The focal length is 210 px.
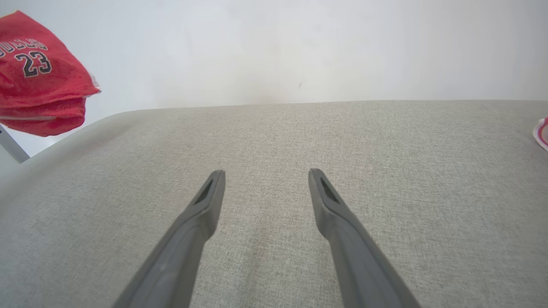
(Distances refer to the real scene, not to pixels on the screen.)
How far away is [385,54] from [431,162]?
337mm

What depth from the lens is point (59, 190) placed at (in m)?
0.26

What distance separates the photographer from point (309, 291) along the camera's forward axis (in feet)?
0.43

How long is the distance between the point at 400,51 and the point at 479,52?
0.474ft

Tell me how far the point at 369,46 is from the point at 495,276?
0.45 metres

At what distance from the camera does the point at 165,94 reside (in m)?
0.62

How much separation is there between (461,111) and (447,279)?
254 millimetres

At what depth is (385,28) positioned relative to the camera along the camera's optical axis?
0.40 metres

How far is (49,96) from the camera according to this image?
27.9 cm

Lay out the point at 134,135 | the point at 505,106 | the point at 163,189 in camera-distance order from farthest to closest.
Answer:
1. the point at 134,135
2. the point at 505,106
3. the point at 163,189

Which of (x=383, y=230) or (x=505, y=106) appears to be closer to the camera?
(x=383, y=230)

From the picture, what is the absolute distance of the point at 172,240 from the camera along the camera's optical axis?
68 mm

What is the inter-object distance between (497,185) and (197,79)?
0.62 metres

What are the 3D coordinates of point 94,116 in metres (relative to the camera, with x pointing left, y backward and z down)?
(0.658, -0.745, -0.193)

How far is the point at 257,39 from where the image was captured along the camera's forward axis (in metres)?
0.47

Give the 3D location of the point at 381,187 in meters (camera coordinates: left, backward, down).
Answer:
(-0.094, -0.181, 0.016)

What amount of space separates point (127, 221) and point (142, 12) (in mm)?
561

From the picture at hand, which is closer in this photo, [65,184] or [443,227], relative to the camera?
[443,227]

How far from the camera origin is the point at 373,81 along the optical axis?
462 millimetres

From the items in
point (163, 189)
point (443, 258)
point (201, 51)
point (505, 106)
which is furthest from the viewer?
point (201, 51)

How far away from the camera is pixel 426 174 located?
185mm

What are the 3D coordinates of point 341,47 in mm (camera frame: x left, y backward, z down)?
(-144, -440, -259)

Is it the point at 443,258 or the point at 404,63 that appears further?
the point at 404,63
